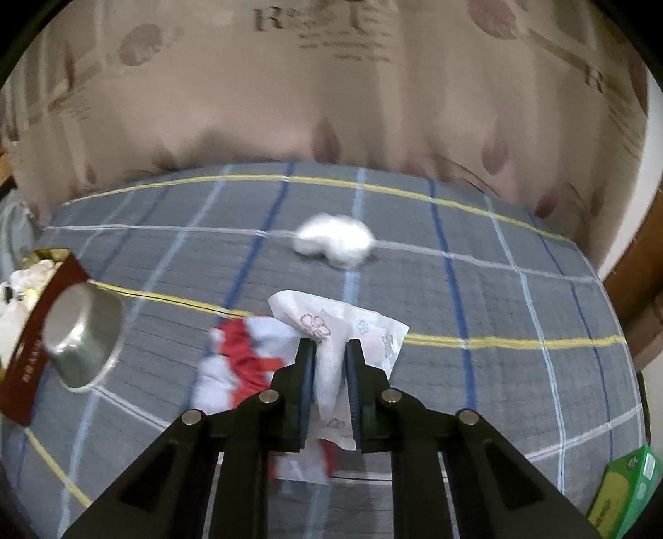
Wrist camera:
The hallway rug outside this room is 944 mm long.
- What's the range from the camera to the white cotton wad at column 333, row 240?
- 23.2 cm.
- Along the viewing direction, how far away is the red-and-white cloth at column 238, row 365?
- 14.8 cm.
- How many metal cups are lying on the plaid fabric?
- One
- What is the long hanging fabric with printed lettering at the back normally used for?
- Covering a window
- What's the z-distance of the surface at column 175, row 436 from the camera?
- 5.2 cm.
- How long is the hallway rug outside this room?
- The hallway rug is 944 mm long.
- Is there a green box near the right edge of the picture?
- Yes, a green box is at the lower right.
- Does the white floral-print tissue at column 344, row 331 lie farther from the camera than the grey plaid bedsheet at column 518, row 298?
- No.
